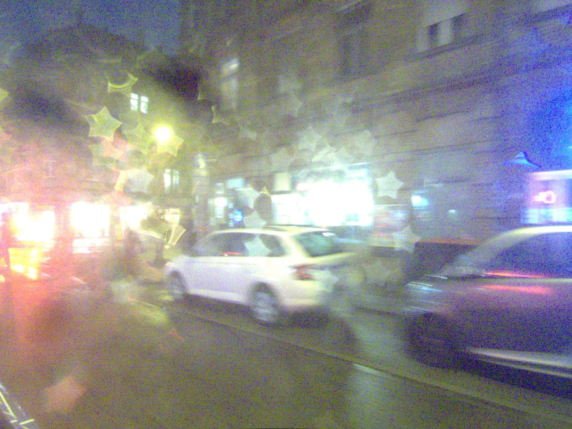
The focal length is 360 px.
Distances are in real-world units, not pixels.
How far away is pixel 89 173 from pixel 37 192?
14.0ft

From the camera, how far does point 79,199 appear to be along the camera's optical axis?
101 ft

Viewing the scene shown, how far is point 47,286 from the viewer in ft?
27.9

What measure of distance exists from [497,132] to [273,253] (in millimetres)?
5391

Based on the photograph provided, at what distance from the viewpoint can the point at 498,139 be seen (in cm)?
742

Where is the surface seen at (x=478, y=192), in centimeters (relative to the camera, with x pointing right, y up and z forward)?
(412, 46, 771)

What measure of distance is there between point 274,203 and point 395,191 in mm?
4115

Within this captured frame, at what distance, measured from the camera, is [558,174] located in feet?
22.8

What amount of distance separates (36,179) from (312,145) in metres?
29.0

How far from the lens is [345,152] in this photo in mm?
9948

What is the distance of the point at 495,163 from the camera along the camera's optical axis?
7504 millimetres

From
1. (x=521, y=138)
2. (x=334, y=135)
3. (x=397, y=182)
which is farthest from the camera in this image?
(x=334, y=135)

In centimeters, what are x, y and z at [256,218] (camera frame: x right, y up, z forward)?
(-101, -12, 1196)

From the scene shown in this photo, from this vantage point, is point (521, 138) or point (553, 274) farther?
point (521, 138)

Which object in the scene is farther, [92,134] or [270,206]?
[92,134]

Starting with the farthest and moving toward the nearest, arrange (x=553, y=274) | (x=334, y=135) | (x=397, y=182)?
(x=334, y=135) → (x=397, y=182) → (x=553, y=274)

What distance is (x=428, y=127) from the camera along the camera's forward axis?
8488 mm

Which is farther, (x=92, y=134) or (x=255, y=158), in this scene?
(x=92, y=134)

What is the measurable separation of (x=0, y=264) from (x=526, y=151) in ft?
53.3

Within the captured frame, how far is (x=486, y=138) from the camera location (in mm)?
7619

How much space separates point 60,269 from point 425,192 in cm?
1157

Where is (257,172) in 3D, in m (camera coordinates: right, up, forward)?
(-0.94, 1.36, 11.96)

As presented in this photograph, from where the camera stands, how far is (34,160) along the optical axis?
97.6ft
